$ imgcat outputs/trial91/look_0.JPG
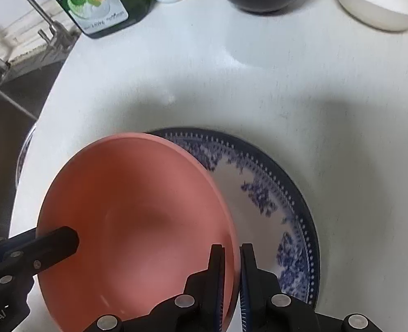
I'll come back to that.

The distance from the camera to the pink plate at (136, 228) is 0.160 m.
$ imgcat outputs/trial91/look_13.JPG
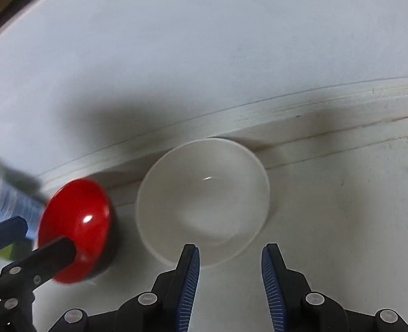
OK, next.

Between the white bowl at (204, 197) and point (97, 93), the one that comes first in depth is point (97, 93).
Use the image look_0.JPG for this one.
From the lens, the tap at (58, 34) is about 0.340 m away.
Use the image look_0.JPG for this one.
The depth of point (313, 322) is 0.059 m.
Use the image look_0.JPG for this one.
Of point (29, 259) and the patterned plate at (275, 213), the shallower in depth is point (29, 259).
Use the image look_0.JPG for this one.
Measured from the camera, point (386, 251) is 0.149 m away.
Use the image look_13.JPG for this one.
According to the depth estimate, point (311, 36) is 0.184 m from the camera.
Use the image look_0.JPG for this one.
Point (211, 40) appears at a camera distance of 0.264 m.
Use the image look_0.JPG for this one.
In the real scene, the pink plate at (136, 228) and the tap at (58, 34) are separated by 0.387 m, point to point.
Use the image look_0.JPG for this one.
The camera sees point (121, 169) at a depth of 0.152 m.
